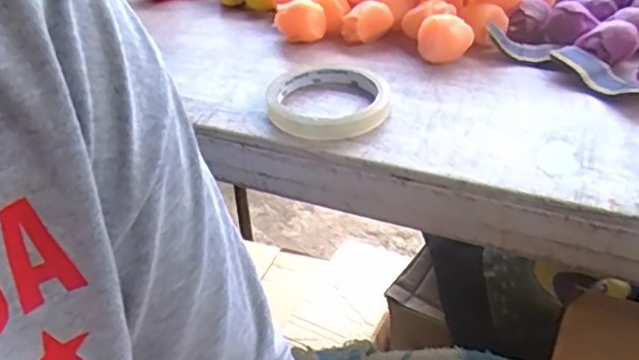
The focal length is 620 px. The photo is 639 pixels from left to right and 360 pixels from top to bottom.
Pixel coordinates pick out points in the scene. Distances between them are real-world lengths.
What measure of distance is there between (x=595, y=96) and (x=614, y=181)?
0.349ft

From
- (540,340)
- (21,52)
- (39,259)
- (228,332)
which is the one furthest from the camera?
(540,340)

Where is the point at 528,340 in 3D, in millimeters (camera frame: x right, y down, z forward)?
(213, 164, 632)

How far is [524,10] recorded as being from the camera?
0.540 meters

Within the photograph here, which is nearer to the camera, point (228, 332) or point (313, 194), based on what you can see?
point (228, 332)

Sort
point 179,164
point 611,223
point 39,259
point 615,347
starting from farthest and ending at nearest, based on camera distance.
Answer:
point 615,347
point 611,223
point 179,164
point 39,259

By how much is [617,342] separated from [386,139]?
8.10 inches

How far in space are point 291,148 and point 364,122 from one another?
0.054m

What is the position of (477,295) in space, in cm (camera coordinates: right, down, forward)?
(17.8, 13.0, 69.4)

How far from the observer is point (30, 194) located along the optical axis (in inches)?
8.20

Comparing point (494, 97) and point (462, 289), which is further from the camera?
point (462, 289)

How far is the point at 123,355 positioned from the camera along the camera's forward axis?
253 millimetres

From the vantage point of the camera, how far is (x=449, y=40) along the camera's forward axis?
1.618 feet

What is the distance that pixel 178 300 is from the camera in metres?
0.270

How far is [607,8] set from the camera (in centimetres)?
53.0

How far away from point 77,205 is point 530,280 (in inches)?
21.63

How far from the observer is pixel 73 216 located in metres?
0.214

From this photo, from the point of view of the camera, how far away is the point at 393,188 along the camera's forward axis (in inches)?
16.03

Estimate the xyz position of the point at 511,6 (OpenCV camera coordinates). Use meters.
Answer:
(0.166, -0.150, 0.535)

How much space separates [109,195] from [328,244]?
4.006ft

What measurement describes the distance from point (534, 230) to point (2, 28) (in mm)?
305

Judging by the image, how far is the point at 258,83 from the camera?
48.8cm

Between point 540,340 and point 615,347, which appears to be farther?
point 540,340
